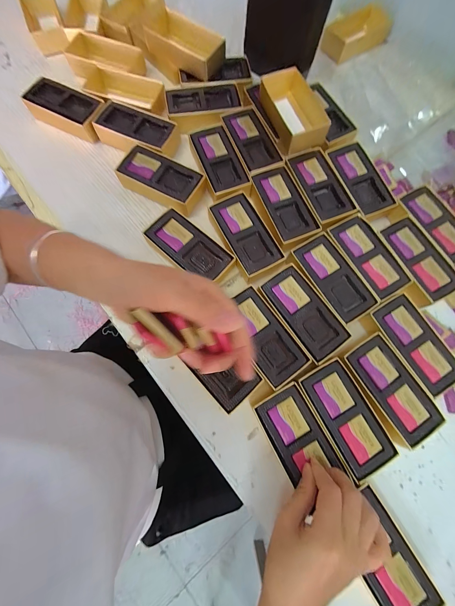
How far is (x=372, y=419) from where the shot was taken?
0.851ft

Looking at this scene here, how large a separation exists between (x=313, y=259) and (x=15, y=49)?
65.9 cm

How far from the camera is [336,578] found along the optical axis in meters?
0.186

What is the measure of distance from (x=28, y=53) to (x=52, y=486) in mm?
681

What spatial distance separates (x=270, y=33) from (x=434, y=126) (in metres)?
0.305

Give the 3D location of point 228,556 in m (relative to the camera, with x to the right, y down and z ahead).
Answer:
(0.003, 0.878, 0.826)

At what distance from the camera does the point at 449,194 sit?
1.221ft

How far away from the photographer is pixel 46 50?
0.426 metres

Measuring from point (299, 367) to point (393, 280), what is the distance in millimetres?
166

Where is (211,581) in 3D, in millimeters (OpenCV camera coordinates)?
(-52, 941, 808)

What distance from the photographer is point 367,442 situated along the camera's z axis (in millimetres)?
252

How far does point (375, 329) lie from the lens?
0.285 metres

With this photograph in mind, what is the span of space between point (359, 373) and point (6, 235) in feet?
1.262

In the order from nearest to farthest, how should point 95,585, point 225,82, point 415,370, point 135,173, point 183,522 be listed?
1. point 95,585
2. point 415,370
3. point 135,173
4. point 225,82
5. point 183,522

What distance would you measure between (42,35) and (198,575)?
1.474m

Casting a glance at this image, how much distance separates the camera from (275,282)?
29.7 cm

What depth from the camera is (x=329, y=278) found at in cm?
30.3

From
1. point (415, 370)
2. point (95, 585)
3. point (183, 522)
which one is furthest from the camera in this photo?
point (183, 522)

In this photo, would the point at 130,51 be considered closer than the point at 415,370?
No

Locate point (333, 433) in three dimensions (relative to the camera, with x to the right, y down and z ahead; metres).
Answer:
(0.113, 0.140, 0.256)

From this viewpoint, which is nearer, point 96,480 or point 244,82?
point 96,480

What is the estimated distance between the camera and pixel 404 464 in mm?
276

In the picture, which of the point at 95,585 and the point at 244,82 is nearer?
the point at 95,585
